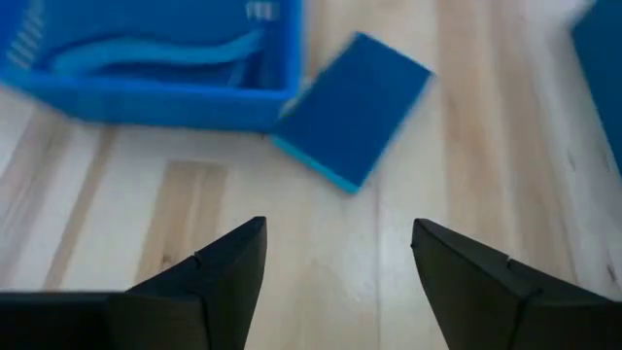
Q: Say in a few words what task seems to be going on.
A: Picking up a blue rectangular object
Q: Give the depth of the blue sponge @ (355, 110) relative to the camera. Report lengths in inches. Number only.
A: 8.3
Q: The blue sponge @ (355, 110) — how wide is it in reality? Report lengths in inches. Number only.
A: 2.5
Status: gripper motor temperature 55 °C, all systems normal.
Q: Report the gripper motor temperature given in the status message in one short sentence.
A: The gripper motor temperature is 55 °C.
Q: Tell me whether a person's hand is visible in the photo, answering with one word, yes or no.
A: No
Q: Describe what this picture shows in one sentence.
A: A black two-fingered gripper is open above a light wooden surface, with a flat blue rectangular object lying next to a blue open container that holds a curved blue item.
